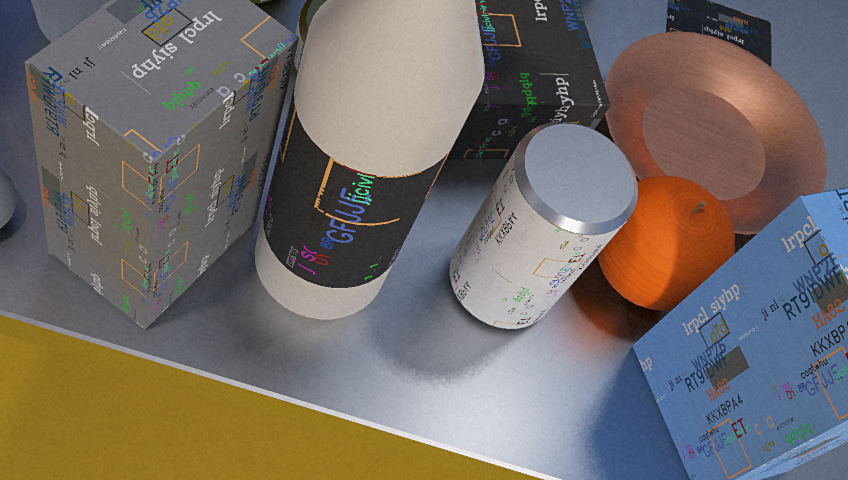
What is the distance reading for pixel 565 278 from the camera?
20.71 inches

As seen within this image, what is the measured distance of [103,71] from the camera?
0.400 meters

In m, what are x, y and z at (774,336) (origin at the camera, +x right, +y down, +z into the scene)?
(0.169, 0.046, 0.481)

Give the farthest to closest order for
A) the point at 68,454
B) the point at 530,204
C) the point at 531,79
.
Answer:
the point at 68,454 → the point at 531,79 → the point at 530,204

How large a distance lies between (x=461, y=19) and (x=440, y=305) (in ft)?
0.767

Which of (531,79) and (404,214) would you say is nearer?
(404,214)

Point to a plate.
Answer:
[715,124]

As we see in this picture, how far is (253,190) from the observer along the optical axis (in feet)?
1.731

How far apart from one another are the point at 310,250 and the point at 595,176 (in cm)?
14.6

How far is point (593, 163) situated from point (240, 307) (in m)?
0.205

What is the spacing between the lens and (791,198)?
2.195 feet

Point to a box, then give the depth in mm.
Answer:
[156, 140], 391 mm

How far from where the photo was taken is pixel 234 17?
430 mm

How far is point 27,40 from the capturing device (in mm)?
591

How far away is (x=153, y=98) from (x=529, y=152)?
0.185 m

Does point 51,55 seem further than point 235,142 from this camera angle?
No

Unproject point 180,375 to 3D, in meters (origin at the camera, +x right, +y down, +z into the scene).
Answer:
(-0.129, 0.072, 0.529)

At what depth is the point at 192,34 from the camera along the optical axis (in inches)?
16.54

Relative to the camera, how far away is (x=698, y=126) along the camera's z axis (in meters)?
0.694
